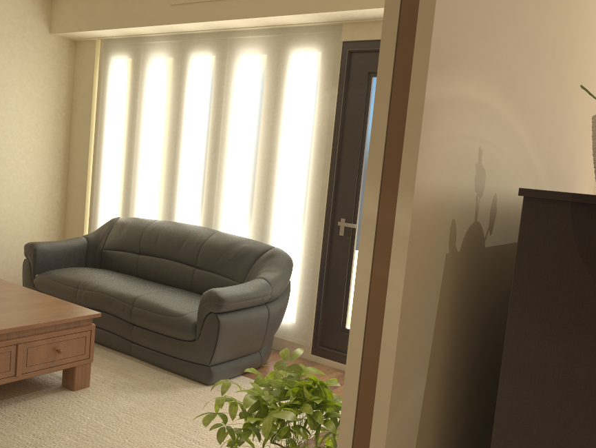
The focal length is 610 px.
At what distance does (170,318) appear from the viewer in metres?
4.20

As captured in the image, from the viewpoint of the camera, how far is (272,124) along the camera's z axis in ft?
16.3

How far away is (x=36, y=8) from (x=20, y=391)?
4.05 m

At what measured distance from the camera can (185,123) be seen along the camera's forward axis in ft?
18.1

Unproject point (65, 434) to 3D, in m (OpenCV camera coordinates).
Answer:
(-1.21, 1.09, 3.17)

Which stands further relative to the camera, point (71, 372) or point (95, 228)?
point (95, 228)

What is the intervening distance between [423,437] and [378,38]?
351 centimetres

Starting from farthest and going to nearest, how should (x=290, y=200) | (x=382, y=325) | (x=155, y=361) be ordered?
(x=290, y=200), (x=155, y=361), (x=382, y=325)

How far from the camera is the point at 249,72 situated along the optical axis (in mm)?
5085

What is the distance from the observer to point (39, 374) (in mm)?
3510

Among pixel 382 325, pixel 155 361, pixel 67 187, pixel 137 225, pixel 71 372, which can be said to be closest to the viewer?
pixel 382 325

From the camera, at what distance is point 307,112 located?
4.76m

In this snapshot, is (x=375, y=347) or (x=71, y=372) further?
(x=71, y=372)

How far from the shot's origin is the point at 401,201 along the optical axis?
47.9 inches

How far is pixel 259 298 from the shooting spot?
14.0 feet

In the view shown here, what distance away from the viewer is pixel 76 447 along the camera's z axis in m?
3.04

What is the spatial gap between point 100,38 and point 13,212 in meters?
1.96

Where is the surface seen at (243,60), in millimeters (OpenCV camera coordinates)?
(-459, -1372, 5120)

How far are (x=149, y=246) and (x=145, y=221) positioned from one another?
32cm

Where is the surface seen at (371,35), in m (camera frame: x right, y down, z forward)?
(0.54, -1.36, 4.43)

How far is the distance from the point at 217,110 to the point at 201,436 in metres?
2.93

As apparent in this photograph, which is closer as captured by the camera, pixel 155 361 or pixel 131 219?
pixel 155 361

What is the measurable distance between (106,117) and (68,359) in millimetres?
3175
